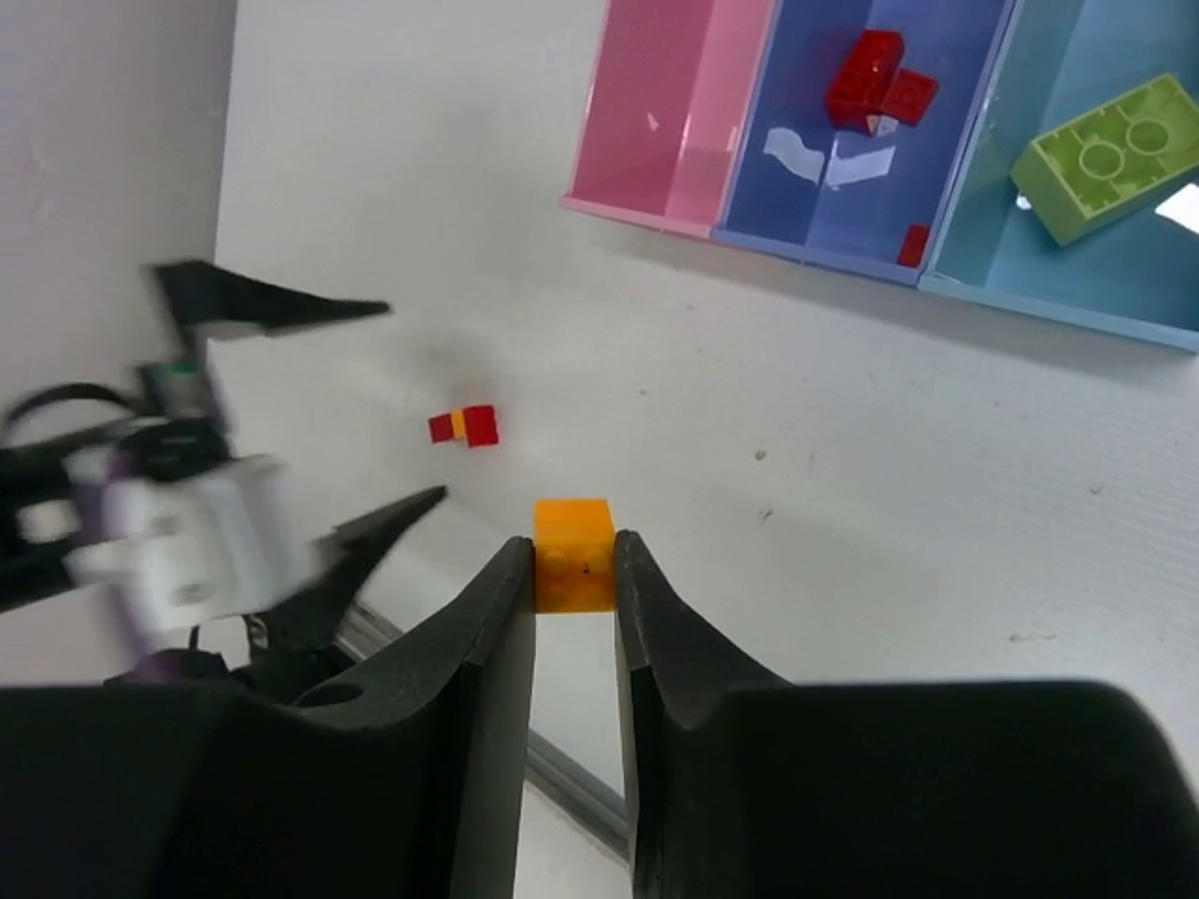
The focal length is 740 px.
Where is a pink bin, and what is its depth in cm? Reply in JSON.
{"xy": [666, 113], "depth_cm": 33.1}
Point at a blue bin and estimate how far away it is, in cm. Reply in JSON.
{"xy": [843, 169], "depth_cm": 30.1}
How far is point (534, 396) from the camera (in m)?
0.419
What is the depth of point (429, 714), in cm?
6.2
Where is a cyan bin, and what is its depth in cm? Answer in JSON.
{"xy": [1050, 263], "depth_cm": 26.0}
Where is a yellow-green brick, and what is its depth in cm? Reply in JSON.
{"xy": [1110, 154], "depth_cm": 23.0}
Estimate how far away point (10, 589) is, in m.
0.252
